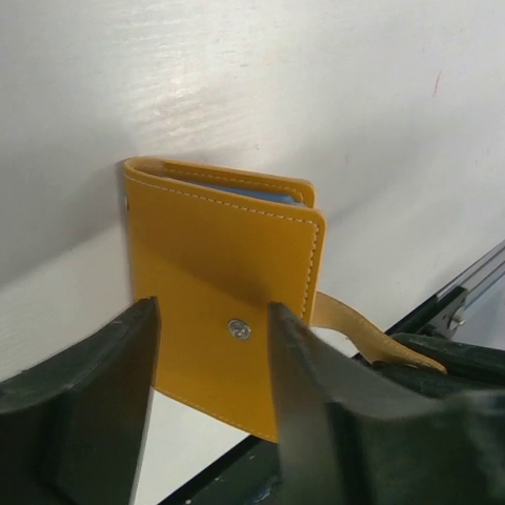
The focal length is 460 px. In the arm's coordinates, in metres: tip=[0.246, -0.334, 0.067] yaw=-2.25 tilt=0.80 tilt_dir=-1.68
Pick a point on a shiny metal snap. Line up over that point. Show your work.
Shiny metal snap: pixel (239, 328)
Where the gripper would land: (146, 261)
Error right in the image ≈ 0.015 m
Error up in the image ≈ -0.019 m
Image right, in the arm's axes = (cos(yaw), sin(yaw)) = (cos(-2.25), sin(-2.25)) = (-0.628, -0.778)
Image up, in the arm's axes = (-sin(yaw), cos(yaw)) = (0.778, -0.628)
Move = error right × image right + error up × image up = 0.015 × (-0.628, -0.778) + (-0.019) × (0.778, -0.628) = (-0.024, 0.000) m
New position = tip + move = (0.246, -0.334) + (-0.024, 0.000) = (0.222, -0.334) m
Length of the move = √((-0.024)² + 0.000²) = 0.024 m
Already lined up (within 0.02 m)? 0.024 ≥ 0.02, so no
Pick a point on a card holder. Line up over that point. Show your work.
Card holder: pixel (226, 225)
Where the gripper would land: (146, 261)
Error right in the image ≈ 0.014 m
Error up in the image ≈ 0.022 m
Image right, in the arm's axes = (cos(yaw), sin(yaw)) = (cos(-2.25), sin(-2.25)) = (-0.628, -0.778)
Image up, in the arm's axes = (-sin(yaw), cos(yaw)) = (0.778, -0.628)
Move = error right × image right + error up × image up = 0.014 × (-0.628, -0.778) + 0.022 × (0.778, -0.628) = (0.008, -0.025) m
New position = tip + move = (0.246, -0.334) + (0.008, -0.025) = (0.254, -0.359) m
Length of the move = √(0.008² + (-0.025)²) = 0.026 m
Already lined up (within 0.02 m)? 0.026 ≥ 0.02, so no
